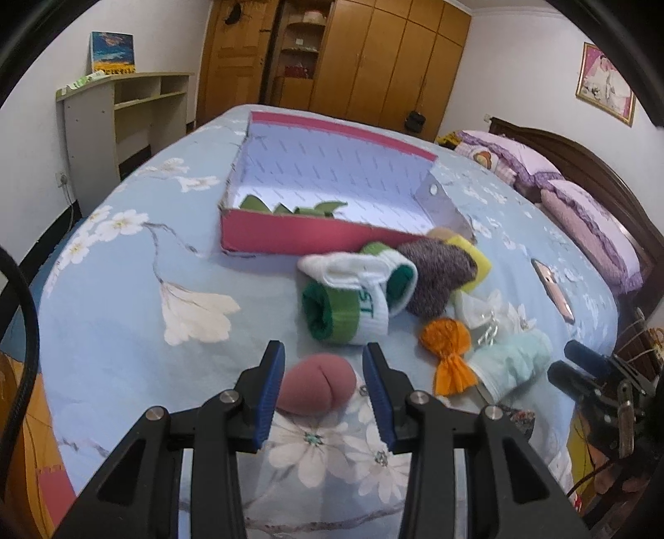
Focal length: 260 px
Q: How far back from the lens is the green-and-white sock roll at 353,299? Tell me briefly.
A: The green-and-white sock roll at 353,299 sits 6.8 inches from the camera.
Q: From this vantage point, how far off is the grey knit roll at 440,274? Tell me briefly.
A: The depth of the grey knit roll at 440,274 is 7.5 inches.
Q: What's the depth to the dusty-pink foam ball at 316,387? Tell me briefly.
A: The range from the camera to the dusty-pink foam ball at 316,387 is 5.3 inches.
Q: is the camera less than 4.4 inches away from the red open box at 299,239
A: no
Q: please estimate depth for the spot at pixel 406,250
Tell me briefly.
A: Looking through the camera, the spot at pixel 406,250 is about 7.9 inches away.
